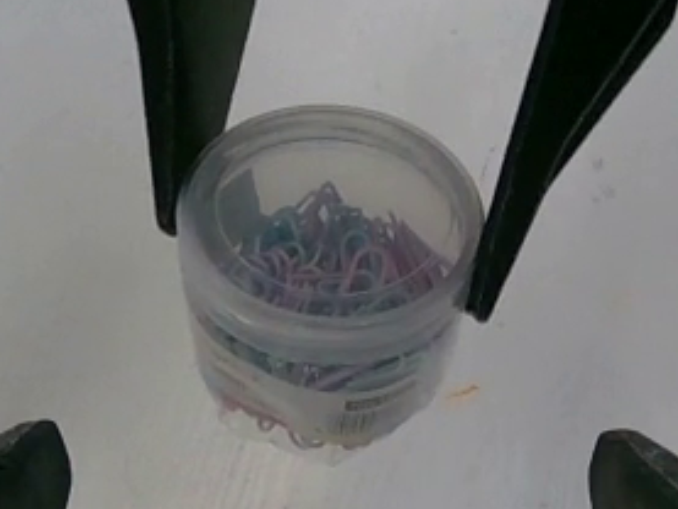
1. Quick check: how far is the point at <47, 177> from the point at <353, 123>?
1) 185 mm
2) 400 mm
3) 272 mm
3
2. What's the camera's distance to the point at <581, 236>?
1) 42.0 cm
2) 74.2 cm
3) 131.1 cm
1
